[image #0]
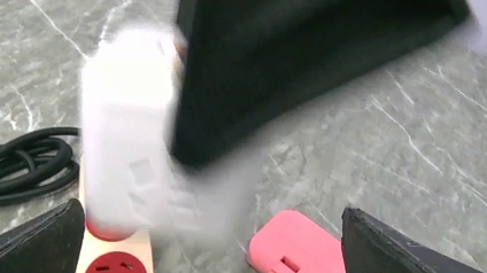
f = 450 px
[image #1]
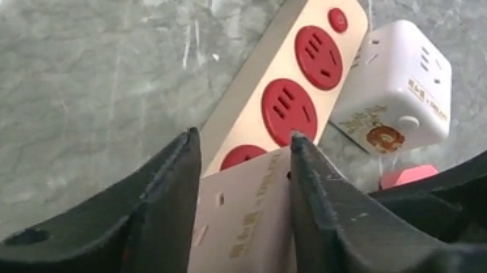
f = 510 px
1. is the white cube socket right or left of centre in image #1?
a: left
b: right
b
